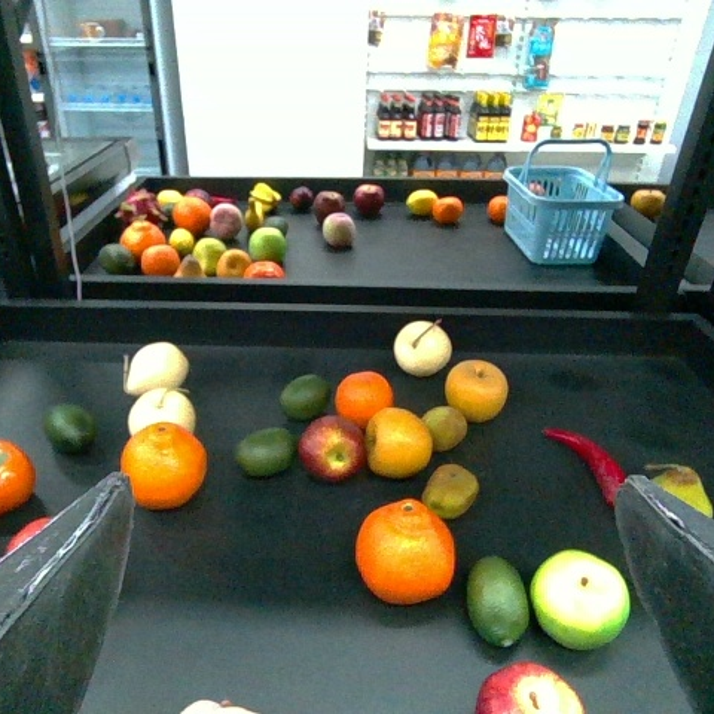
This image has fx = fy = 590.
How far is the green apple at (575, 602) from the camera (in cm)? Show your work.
Real span ≈ 8.9 cm
Endpoints: (546, 632), (613, 565)
Span in pixels = √((613 − 546)² + (632 − 565)²) = 95 px
Distance from the camera = focal length × real span ÷ span in pixels = 590 × 8.9 ÷ 95 = 55.3 cm
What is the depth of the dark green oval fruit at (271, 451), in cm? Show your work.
Real span ≈ 7.4 cm
Endpoints: (237, 460), (296, 445)
Span in pixels = √((296 − 237)² + (460 − 445)²) = 61 px
Distance from the camera = focal length × real span ÷ span in pixels = 590 × 7.4 ÷ 61 = 71.6 cm
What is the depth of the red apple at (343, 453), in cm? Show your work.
Real span ≈ 8.1 cm
Endpoints: (304, 434), (365, 465)
Span in pixels = √((365 − 304)² + (465 − 434)²) = 68 px
Distance from the camera = focal length × real span ÷ span in pixels = 590 × 8.1 ÷ 68 = 70.3 cm
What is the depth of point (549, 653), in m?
0.523
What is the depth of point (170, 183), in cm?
168.2
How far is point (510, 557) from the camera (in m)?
0.615
